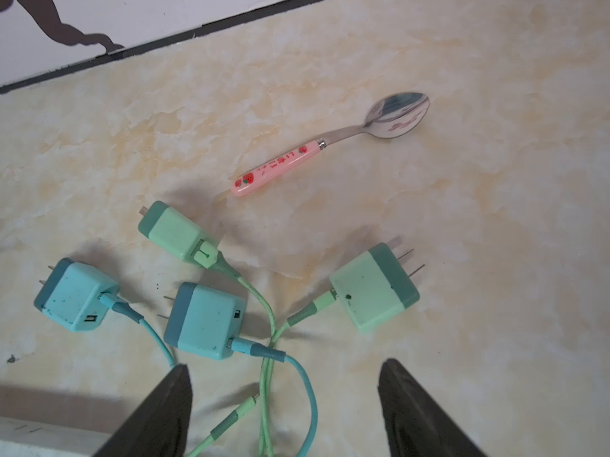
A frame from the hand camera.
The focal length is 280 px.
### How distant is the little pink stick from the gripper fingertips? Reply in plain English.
The gap from the gripper tips to the little pink stick is around 0.166 meters.

